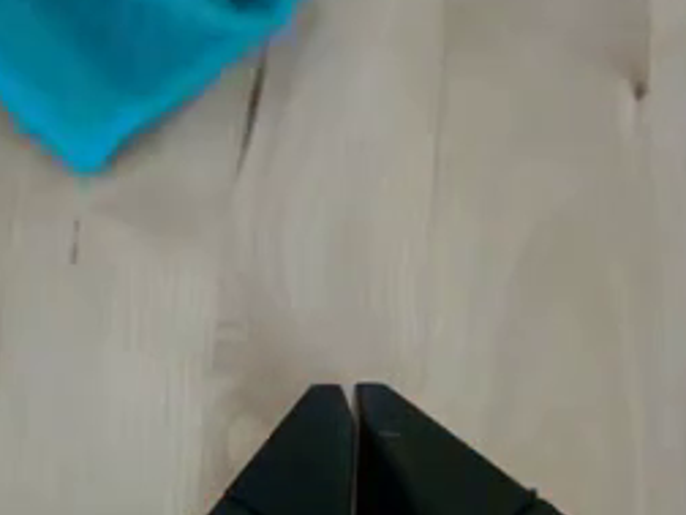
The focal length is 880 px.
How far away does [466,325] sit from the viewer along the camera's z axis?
197mm

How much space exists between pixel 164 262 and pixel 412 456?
126mm

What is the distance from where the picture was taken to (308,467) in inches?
3.14

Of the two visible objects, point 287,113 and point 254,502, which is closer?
point 254,502

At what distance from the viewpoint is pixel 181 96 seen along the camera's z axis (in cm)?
20.2

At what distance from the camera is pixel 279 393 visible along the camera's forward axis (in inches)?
7.56

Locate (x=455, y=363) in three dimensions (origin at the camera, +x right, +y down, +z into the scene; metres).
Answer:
(0.024, 0.023, 0.195)

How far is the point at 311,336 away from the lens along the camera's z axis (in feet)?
0.642

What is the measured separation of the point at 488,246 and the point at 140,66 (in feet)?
0.294

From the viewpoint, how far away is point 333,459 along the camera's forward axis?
8.2 centimetres

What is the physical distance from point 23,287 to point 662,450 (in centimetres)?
14.5

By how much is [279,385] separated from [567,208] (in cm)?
7.6

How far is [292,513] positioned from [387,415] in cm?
2.6

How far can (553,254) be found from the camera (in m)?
0.202

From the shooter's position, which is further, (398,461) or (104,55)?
(104,55)

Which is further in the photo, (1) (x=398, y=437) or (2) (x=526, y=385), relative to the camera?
(2) (x=526, y=385)

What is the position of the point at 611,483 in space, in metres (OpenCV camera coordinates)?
(0.056, 0.048, 0.190)

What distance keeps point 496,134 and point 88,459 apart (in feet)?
0.386

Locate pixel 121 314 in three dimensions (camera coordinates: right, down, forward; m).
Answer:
(-0.050, 0.013, 0.195)

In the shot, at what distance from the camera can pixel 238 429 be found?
19.0cm

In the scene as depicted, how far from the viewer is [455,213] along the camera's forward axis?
0.204 m
